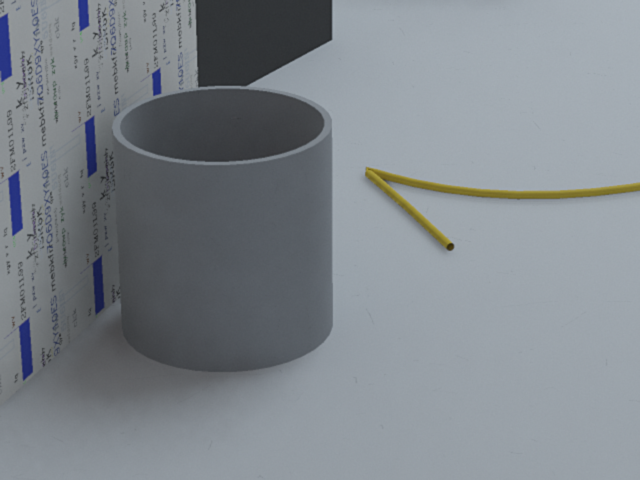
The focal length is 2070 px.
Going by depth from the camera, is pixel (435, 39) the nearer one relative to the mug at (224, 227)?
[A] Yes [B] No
B
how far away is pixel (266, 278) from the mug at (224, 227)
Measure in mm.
28 millimetres
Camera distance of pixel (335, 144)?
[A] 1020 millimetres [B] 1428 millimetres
A
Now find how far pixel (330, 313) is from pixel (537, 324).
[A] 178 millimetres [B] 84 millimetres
B
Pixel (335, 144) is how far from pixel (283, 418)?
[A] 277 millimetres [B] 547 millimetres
A
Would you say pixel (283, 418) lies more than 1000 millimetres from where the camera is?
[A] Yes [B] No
B
